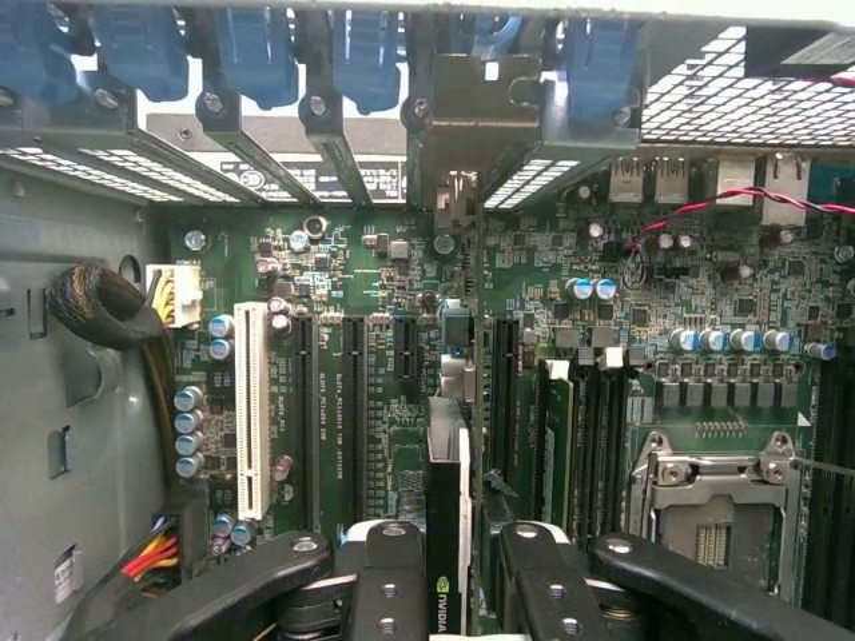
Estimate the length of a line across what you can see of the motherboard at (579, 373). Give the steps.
Real size ≈ 27.3 cm
Endpoints: (176, 353), (818, 385)
Apparent size = √((818 - 176)² + (385 - 353)²) = 643 px
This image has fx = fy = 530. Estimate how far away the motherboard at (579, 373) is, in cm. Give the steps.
Distance = focal length · real size / apparent size = 530 · 27.3 / 643 = 22.5 cm
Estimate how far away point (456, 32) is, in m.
0.095
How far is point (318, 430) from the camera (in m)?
0.218
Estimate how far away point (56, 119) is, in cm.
10.2
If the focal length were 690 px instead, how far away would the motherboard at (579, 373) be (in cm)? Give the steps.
Distance = focal length · real size / apparent size = 690 · 27.3 / 643 = 29.3 cm
